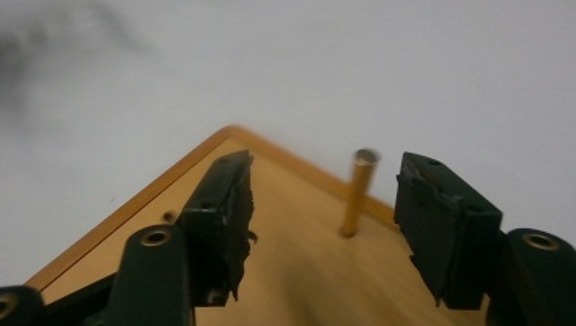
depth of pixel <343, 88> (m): 0.23
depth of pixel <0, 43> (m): 0.30
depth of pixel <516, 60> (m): 0.24
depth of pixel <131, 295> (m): 0.06
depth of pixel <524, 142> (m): 0.19
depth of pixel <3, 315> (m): 0.05
